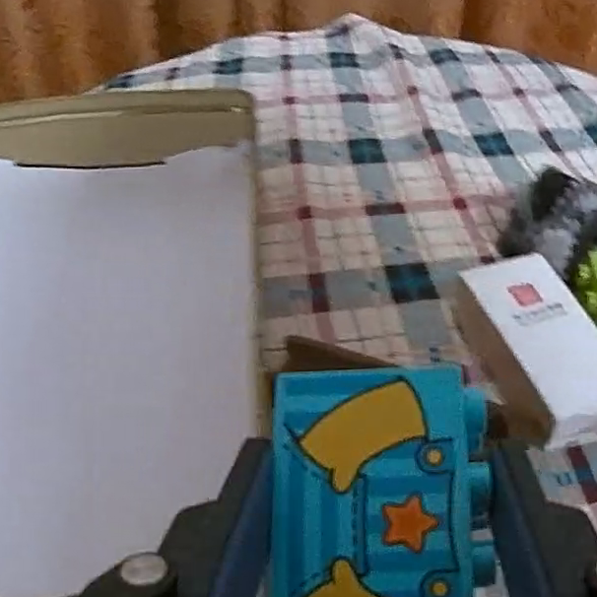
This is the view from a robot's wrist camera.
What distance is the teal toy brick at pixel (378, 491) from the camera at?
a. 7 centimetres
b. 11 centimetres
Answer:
b.
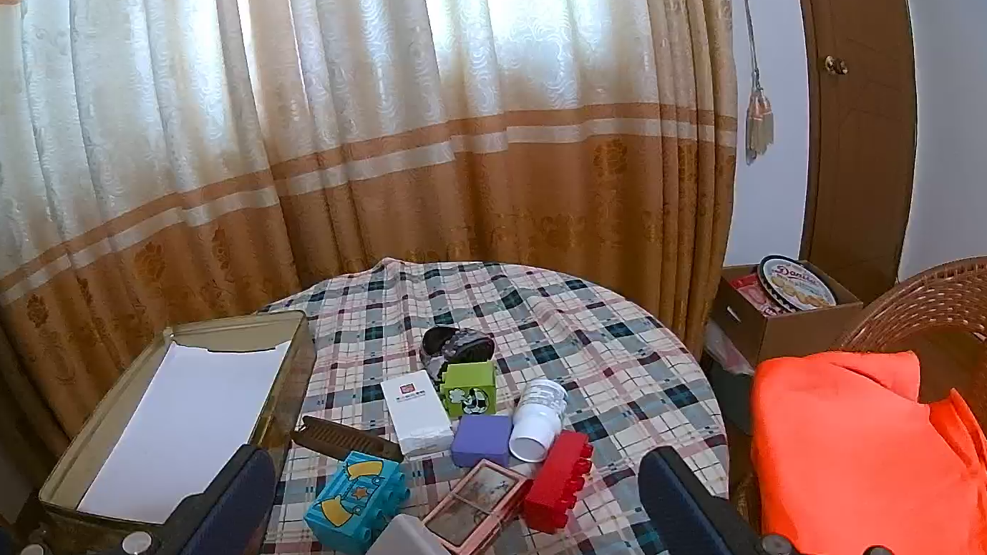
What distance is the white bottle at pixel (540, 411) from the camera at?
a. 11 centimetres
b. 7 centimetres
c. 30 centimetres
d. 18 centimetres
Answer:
c.
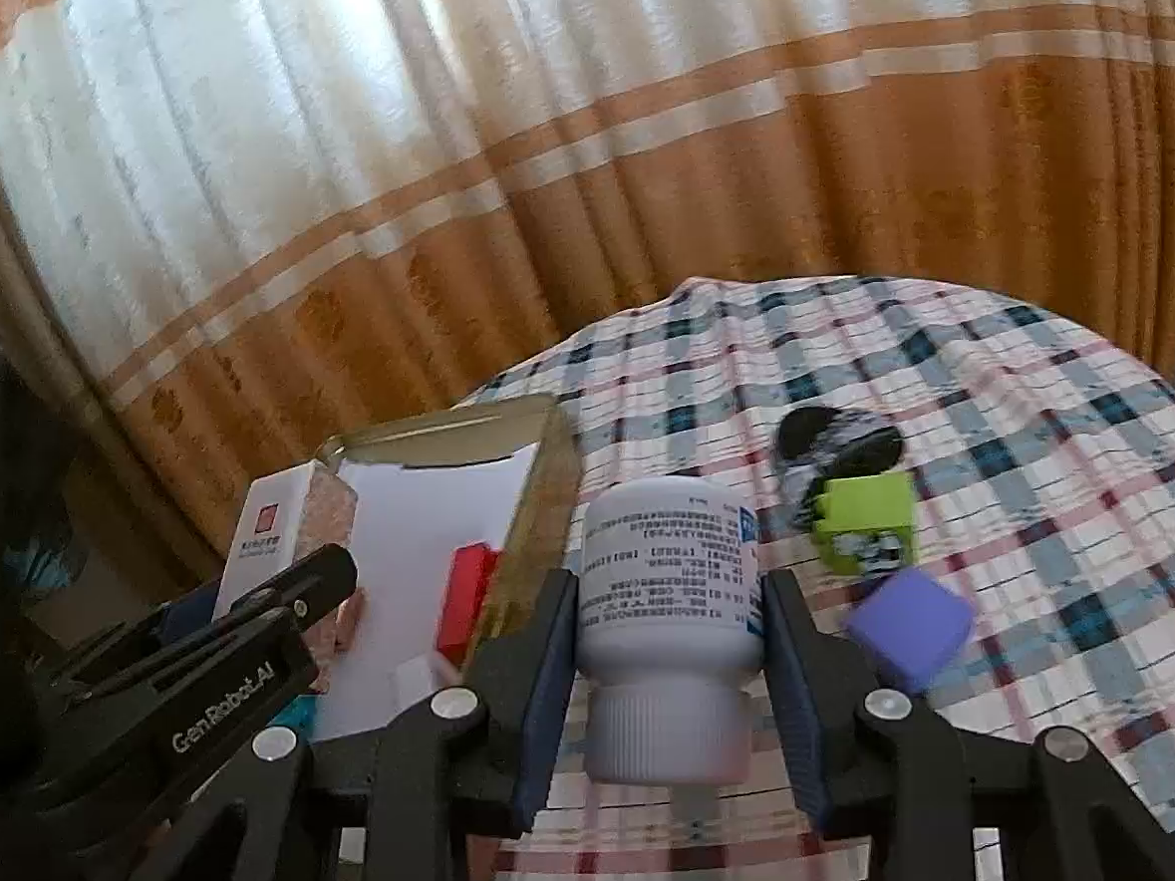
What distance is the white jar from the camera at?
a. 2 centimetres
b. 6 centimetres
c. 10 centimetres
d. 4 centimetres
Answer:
c.
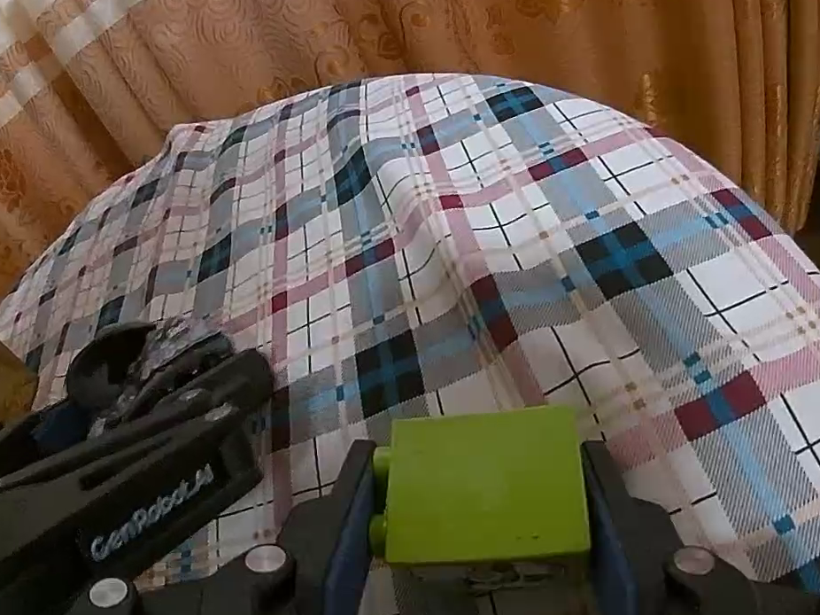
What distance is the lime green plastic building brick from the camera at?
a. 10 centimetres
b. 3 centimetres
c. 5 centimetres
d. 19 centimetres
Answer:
a.
